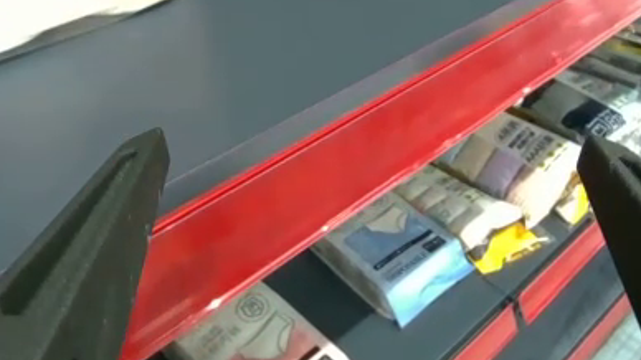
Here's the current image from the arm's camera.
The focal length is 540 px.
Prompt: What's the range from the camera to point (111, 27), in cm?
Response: approx. 28.4 cm

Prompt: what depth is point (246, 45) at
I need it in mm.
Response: approx. 261 mm

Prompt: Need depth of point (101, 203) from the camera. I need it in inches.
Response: approx. 4.1 in

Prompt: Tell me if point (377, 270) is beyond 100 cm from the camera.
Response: no

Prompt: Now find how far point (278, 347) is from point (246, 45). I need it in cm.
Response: approx. 39.0 cm

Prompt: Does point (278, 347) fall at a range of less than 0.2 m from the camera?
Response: no

